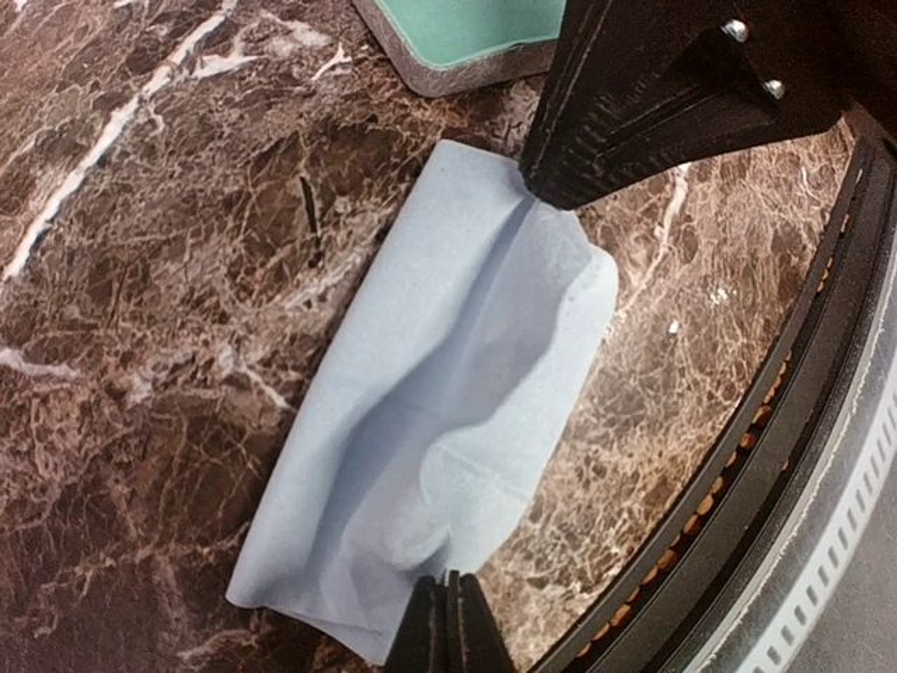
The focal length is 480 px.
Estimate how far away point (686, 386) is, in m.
0.146
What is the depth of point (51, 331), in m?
0.104
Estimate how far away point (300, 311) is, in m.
0.121
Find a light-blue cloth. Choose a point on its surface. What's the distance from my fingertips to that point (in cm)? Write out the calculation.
Where the fingertips would meet: pixel (448, 593), depth: about 9.2 cm
Light-blue cloth: pixel (440, 400), depth: about 11.7 cm
Forward = object depth - fingertip depth = 11.7 - 9.2 = 2.5 cm
Right of the fingertips: about -0.1 cm
Down from the fingertips: about -3.9 cm
Distance = sqrt(forward^2 + right^2 + down^2) = sqrt(2.5^2 + (-0.1)^2 + (-3.9)^2) = 4.6 cm
